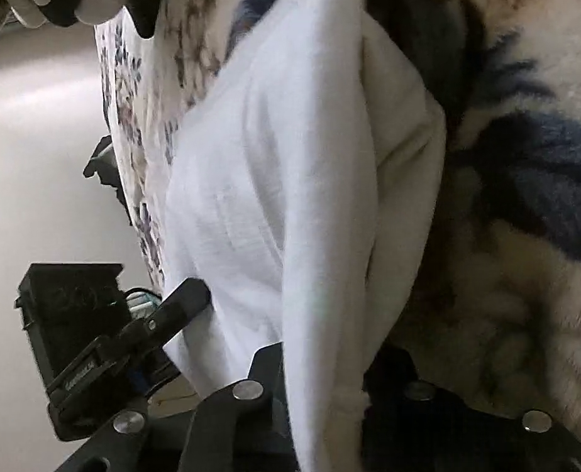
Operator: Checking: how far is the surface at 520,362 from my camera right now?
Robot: approx. 0.1m
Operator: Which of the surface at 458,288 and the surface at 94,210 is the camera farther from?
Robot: the surface at 94,210
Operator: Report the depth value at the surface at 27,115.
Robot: approx. 1.6m
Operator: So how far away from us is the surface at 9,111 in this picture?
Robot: approx. 1.6m
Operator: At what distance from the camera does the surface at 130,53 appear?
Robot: approx. 0.5m
